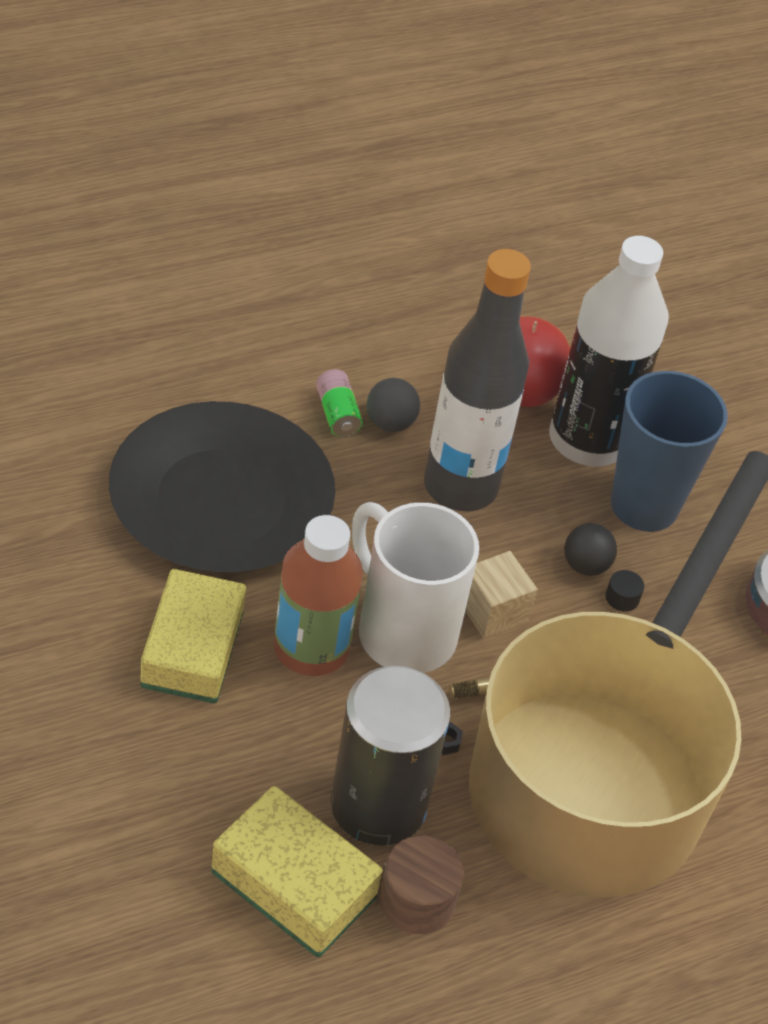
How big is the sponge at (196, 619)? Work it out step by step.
True size ≈ 8.9 cm
Opposite edges: (175, 694), (209, 577)
Size in the image = √((209 - 175)² + (694 - 577)²) = 122 px
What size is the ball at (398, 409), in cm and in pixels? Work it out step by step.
True size ≈ 4.2 cm
Opposite edges: (374, 385), (412, 423)
Size in the image = √((412 - 374)² + (423 - 385)²) = 54 px
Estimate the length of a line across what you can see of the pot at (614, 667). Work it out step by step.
True size ≈ 15.1 cm
Opposite edges: (500, 656), (722, 679)
Size in the image = √((722 - 500)² + (679 - 656)²) = 223 px
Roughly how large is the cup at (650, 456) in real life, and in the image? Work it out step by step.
True size ≈ 12.5 cm
Opposite edges: (618, 517), (693, 377)
Size in the image = √((693 - 618)² + (517 - 377)²) = 159 px
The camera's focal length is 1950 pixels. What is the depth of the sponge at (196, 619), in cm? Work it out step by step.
Depth = focal length · true size / size in the image = 1950 · 8.9 / 122 = 142.3 cm
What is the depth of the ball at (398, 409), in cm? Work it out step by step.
Depth = focal length · true size / size in the image = 1950 · 4.2 / 54 = 151.7 cm
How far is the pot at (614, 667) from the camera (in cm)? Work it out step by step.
Depth = focal length · true size / size in the image = 1950 · 15.1 / 223 = 132.0 cm
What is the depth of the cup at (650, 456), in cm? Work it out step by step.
Depth = focal length · true size / size in the image = 1950 · 12.5 / 159 = 153.3 cm
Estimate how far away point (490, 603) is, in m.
1.402
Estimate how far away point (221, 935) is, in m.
1.251
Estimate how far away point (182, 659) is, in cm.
134.7
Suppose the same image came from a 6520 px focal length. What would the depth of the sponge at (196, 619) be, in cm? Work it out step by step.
Depth = focal length · true size / size in the image = 6520 · 8.9 / 122 = 475.6 cm
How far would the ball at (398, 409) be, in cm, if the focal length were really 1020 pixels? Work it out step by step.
Depth = focal length · true size / size in the image = 1020 · 4.2 / 54 = 79.3 cm
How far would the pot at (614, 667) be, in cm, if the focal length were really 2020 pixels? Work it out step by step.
Depth = focal length · true size / size in the image = 2020 · 15.1 / 223 = 136.8 cm
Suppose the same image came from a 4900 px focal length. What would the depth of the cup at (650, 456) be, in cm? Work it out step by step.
Depth = focal length · true size / size in the image = 4900 · 12.5 / 159 = 385.2 cm
